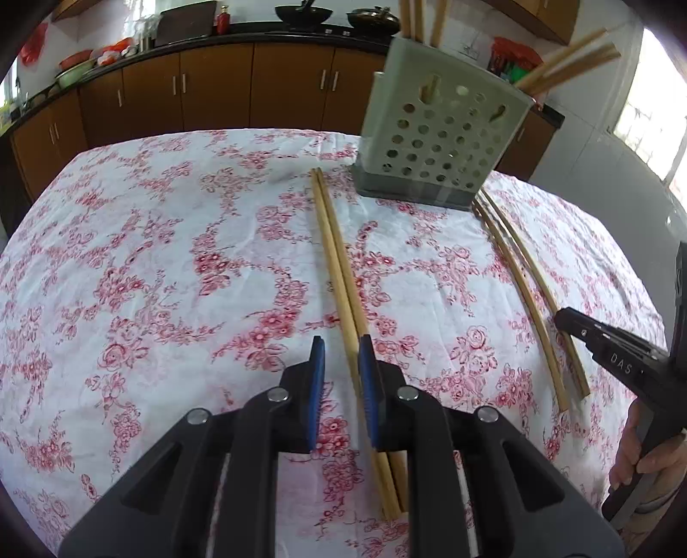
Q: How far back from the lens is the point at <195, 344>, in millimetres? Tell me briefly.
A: About 120 mm from the camera.
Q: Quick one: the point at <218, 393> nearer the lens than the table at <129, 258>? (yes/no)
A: yes
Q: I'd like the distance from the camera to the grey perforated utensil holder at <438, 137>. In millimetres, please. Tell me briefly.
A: 183 mm, roughly.
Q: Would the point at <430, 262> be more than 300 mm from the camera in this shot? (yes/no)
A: no
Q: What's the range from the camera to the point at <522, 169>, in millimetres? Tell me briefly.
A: About 1428 mm.
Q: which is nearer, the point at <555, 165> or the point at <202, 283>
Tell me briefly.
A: The point at <202, 283>.
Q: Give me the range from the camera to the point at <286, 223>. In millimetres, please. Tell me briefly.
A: Estimated at 186 mm.
